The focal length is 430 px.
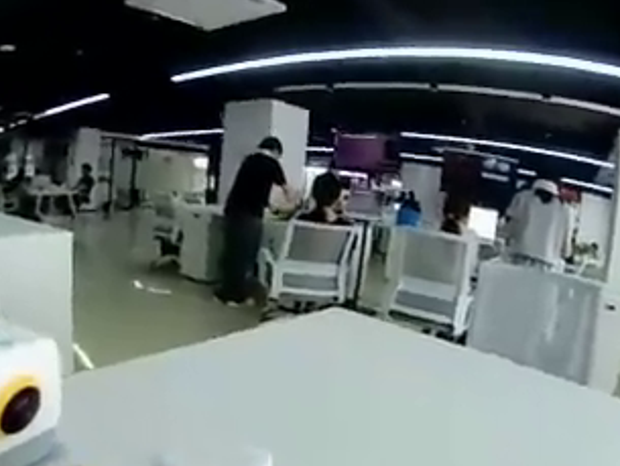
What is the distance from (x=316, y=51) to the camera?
419.3cm

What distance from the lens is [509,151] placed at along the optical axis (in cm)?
559.3

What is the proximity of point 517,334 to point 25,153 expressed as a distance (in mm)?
5685

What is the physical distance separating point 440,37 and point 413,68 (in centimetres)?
125.3

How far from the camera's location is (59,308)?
1.676m

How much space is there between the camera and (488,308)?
3.982 feet

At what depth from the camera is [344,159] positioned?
3.637 metres

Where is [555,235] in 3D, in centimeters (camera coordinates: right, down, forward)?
(144.8, -4.2, 219.4)

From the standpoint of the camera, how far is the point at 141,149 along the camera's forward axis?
16.875 ft

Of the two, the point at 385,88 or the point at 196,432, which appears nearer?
the point at 196,432

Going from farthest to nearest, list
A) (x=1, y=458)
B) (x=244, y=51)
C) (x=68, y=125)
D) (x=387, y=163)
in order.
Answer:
(x=68, y=125) → (x=244, y=51) → (x=387, y=163) → (x=1, y=458)

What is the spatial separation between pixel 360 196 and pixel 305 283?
1.207 m

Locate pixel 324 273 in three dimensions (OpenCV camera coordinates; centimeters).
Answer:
(9.4, 25.9, 275.5)

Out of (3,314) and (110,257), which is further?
(110,257)

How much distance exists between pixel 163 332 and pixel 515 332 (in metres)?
2.235

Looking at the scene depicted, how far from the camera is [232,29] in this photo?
393.8 centimetres

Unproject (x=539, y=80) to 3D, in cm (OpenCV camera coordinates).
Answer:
(269.4, -177.3, 414.7)

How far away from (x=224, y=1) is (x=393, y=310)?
2536 millimetres

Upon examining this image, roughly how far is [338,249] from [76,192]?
371.9 cm

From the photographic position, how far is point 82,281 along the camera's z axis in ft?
11.872

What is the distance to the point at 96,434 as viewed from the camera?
1.161 ft

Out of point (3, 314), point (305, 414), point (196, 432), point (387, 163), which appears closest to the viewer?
point (196, 432)

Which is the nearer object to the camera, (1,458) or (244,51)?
(1,458)
